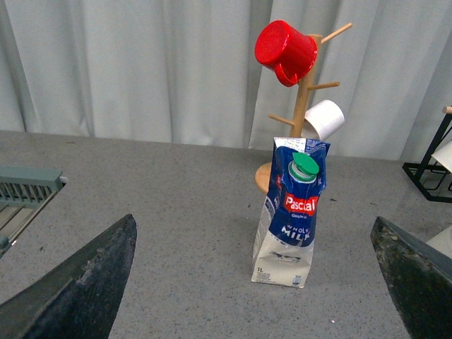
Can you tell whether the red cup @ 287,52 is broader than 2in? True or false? True
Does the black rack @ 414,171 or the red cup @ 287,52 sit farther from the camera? black rack
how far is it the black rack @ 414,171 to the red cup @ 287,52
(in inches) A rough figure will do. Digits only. 19
